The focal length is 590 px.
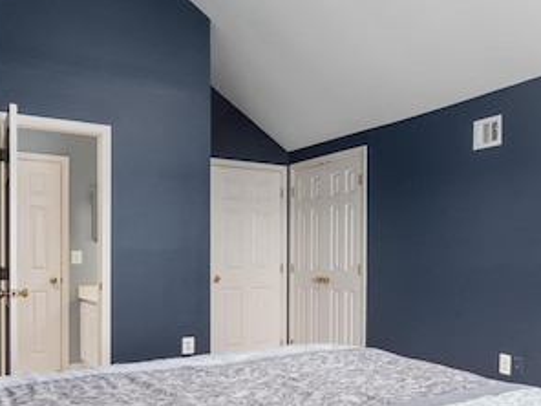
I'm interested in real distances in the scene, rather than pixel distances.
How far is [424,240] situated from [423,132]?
83 cm

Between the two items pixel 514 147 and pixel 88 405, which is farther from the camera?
pixel 514 147

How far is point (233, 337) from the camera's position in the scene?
5.63 metres

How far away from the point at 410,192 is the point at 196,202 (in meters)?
1.64

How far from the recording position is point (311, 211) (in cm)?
570

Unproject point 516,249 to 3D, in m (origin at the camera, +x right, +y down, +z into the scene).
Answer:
(1.60, 0.30, 3.63)

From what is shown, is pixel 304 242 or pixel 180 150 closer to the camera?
pixel 180 150

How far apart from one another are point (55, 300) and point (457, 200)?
359 cm

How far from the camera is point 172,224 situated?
4523 mm

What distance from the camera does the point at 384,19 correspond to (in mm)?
3902

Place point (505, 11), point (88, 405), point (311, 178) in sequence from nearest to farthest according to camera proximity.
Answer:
point (88, 405) < point (505, 11) < point (311, 178)

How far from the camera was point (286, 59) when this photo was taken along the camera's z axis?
192 inches

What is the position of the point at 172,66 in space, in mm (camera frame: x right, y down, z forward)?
(-675, -981, 4678)

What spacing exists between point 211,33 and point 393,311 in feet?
8.72

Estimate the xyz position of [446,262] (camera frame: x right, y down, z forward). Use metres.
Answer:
(1.30, 0.43, 4.19)

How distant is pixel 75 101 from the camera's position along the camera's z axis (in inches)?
172

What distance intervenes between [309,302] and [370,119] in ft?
6.08

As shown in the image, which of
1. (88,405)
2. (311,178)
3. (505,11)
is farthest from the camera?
(311,178)

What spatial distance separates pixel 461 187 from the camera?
4.10 meters

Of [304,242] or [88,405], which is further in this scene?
[304,242]

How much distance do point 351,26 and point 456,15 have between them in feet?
2.69

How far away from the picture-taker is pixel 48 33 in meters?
4.34

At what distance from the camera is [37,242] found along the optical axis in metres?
5.47
